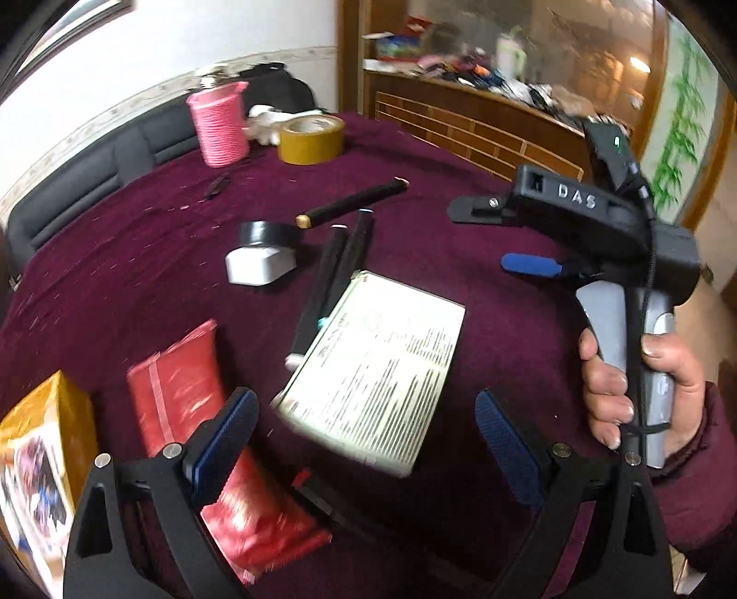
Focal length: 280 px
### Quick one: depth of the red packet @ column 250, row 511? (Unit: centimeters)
10.6

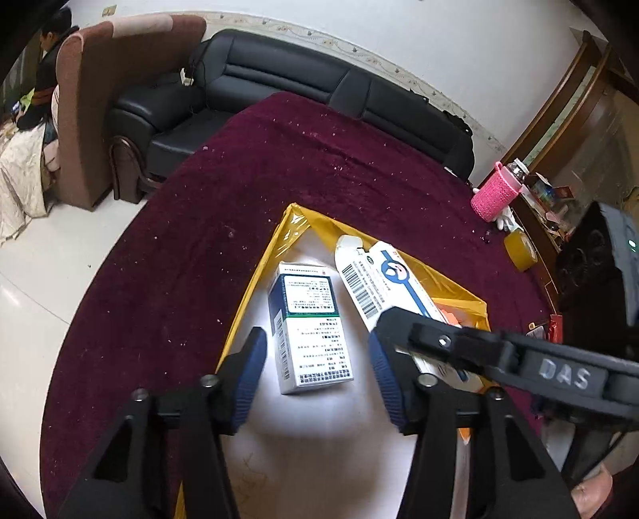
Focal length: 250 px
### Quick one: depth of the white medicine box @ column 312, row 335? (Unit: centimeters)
12.7

